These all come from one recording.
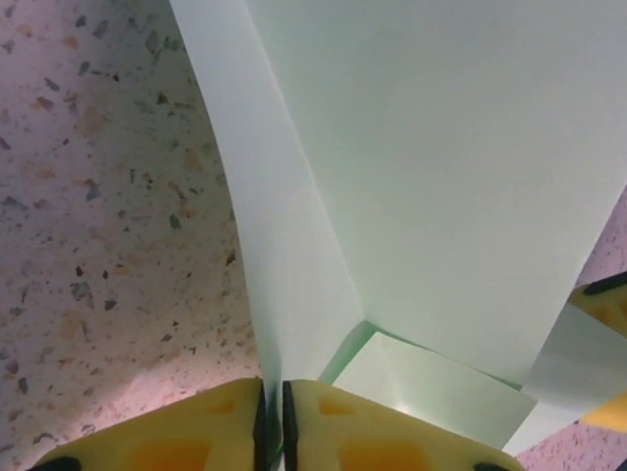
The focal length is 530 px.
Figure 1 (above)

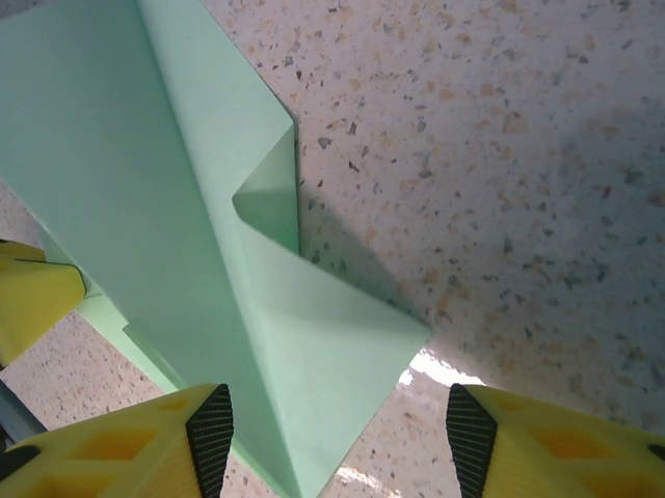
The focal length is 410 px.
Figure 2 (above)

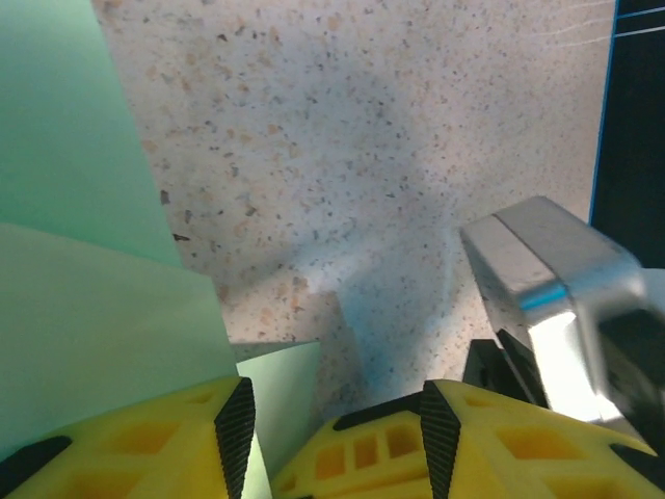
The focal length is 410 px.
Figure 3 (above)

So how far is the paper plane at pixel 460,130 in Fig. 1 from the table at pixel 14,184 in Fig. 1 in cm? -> 7.2
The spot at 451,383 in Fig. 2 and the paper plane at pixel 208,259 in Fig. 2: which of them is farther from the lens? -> paper plane at pixel 208,259 in Fig. 2
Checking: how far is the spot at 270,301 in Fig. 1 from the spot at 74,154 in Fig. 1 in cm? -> 4.8
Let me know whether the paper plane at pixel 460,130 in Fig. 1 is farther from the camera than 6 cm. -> yes
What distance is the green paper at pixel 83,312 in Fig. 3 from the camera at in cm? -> 7.5
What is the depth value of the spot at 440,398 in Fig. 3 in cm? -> 8.0
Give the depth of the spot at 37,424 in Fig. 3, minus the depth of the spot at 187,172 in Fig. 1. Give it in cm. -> -3.0
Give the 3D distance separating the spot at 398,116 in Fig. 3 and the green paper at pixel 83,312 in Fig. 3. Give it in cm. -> 12.2
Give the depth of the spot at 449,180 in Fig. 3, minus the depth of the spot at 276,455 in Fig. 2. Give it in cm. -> 4.5
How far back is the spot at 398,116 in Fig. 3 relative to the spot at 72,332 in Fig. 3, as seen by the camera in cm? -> 7.9
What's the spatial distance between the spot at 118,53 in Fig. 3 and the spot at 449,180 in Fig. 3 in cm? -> 14.8
